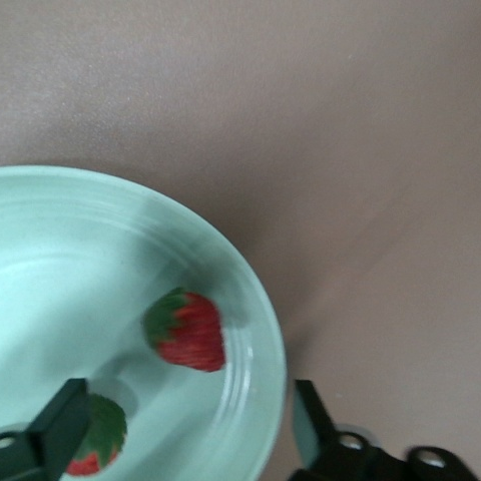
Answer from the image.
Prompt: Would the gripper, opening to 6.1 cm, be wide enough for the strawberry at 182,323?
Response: Yes.

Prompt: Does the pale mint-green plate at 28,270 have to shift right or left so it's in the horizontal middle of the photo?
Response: Right.

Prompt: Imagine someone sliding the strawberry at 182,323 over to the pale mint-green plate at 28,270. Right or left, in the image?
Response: Left.

